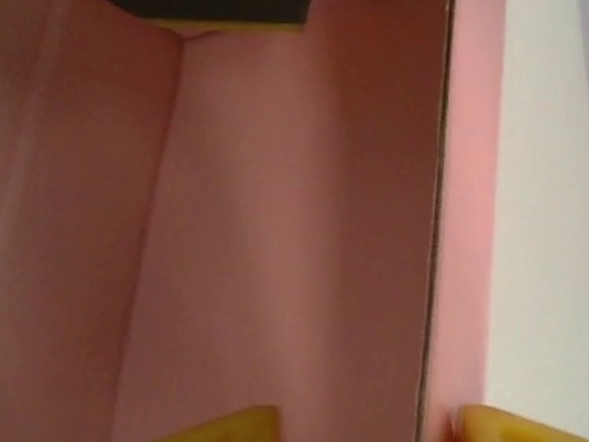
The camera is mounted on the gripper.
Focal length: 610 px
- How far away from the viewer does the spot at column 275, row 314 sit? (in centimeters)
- 14.5 centimeters
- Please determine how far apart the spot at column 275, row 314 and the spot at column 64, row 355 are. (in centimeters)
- 4.8 centimeters
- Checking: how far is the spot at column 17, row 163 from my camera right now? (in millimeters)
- 136 millimeters
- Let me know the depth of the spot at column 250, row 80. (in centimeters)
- 16.2 centimeters
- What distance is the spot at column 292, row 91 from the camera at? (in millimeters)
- 156 millimeters
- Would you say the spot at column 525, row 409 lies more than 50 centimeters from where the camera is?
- no
